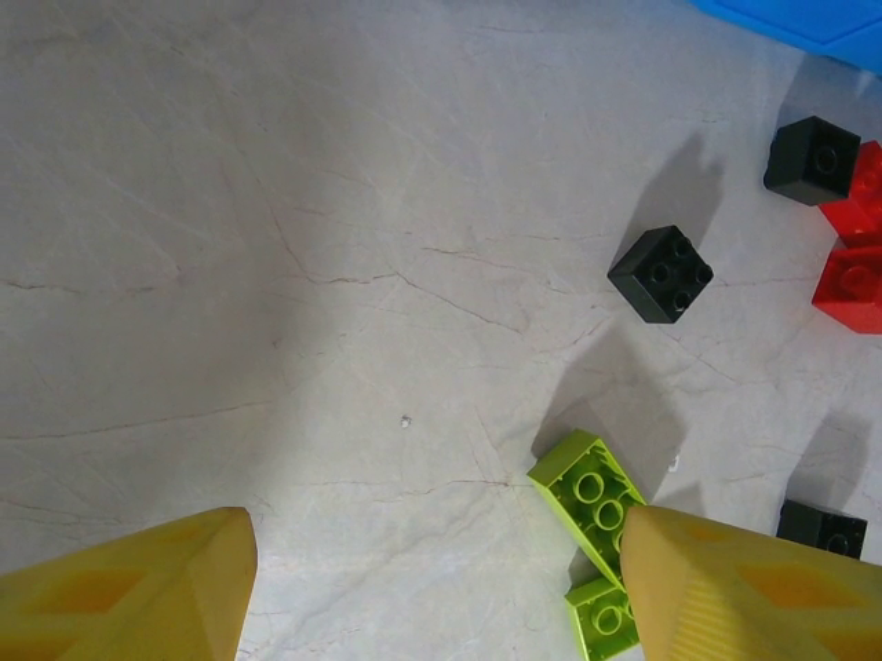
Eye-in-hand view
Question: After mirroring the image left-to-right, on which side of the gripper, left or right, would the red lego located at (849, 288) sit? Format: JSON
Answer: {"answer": "left"}

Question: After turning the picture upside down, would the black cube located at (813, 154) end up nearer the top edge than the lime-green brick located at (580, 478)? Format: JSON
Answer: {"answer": "no"}

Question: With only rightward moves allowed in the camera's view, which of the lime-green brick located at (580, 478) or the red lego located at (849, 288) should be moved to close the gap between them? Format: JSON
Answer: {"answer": "the lime-green brick"}

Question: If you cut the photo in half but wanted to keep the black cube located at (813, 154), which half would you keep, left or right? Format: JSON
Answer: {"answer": "right"}

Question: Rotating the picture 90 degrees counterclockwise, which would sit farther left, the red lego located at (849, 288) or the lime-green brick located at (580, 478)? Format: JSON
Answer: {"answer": "the red lego"}

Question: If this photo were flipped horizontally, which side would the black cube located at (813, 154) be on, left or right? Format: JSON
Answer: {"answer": "left"}

